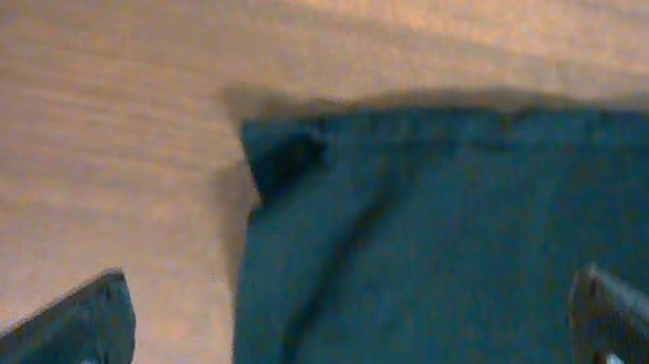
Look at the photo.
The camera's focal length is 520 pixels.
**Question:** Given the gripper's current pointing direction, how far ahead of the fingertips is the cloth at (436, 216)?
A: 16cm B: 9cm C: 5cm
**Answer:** A

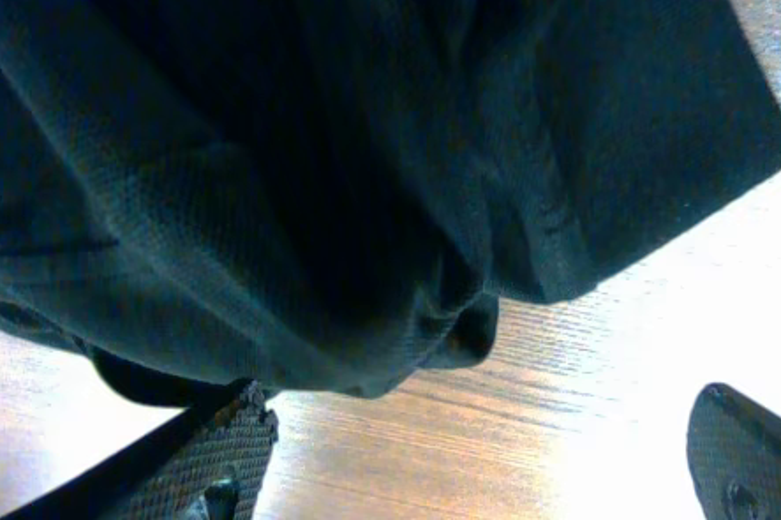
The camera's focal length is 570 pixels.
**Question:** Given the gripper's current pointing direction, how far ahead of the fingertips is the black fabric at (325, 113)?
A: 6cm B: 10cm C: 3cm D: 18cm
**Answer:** A

